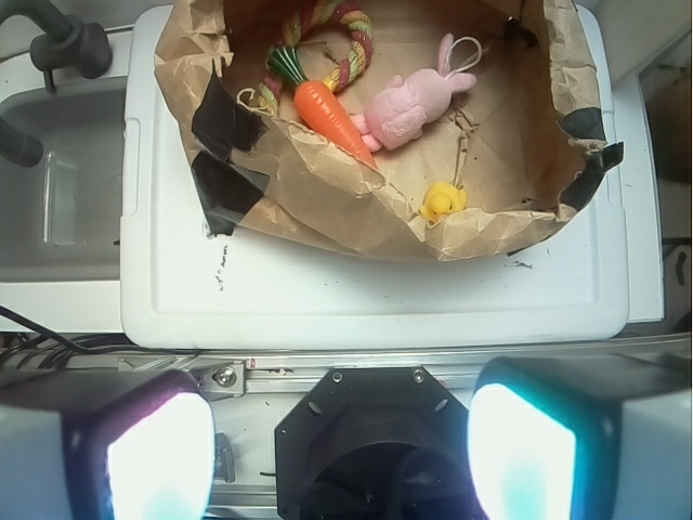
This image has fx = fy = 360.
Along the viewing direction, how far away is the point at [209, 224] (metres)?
Roughly 0.289 metres.
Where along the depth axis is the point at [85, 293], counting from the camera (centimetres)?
Roughly 29.6 centimetres.
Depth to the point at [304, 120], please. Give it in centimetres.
Roughly 27.1 centimetres.
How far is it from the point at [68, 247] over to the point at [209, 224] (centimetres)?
Roughly 13.4 centimetres.
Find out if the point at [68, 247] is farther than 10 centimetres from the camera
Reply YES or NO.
YES.
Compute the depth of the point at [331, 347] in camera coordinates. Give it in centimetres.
Roughly 28.1 centimetres.
